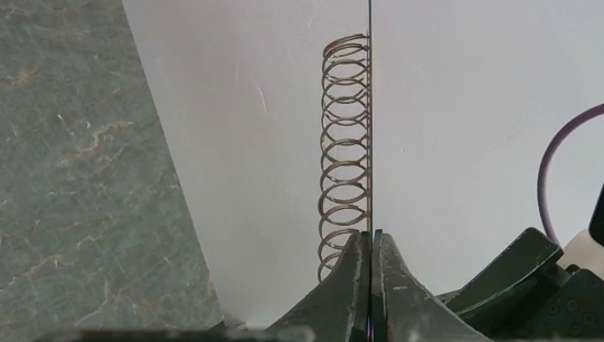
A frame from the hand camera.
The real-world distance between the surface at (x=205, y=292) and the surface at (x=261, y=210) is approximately 6 inches.
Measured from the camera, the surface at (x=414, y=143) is 32 inches away.
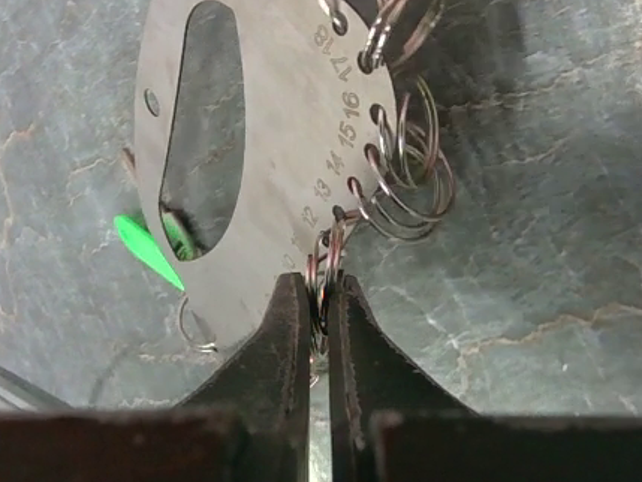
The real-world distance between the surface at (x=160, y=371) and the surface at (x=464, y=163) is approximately 8 inches.
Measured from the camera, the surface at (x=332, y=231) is 5 inches away.
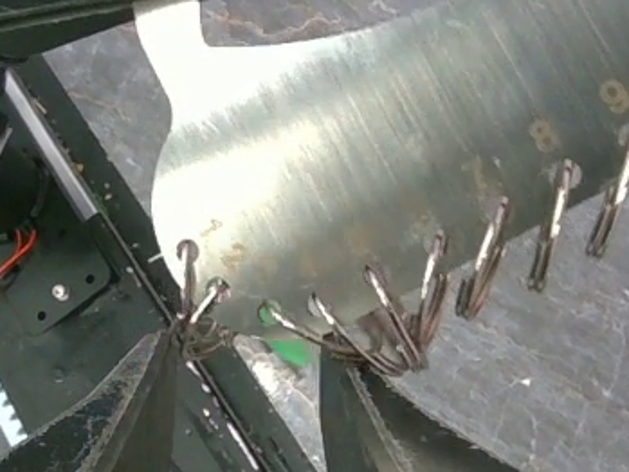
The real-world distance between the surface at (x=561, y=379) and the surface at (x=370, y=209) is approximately 14 inches.
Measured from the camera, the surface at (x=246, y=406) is 18 inches away.
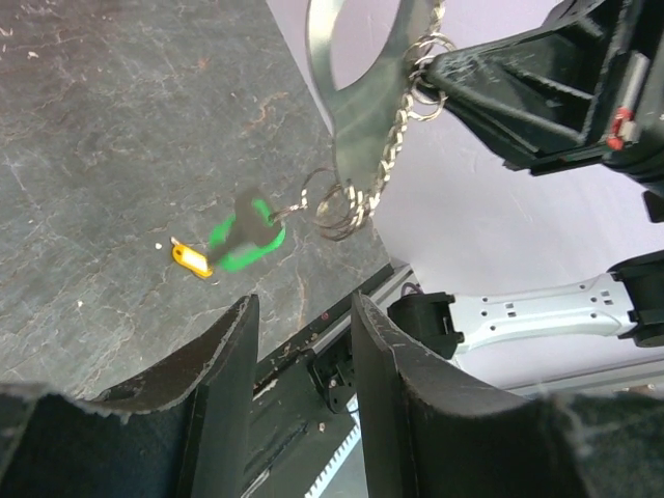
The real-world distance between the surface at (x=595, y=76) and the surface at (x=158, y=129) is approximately 16 inches.
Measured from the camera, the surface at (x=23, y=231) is 13 inches away.
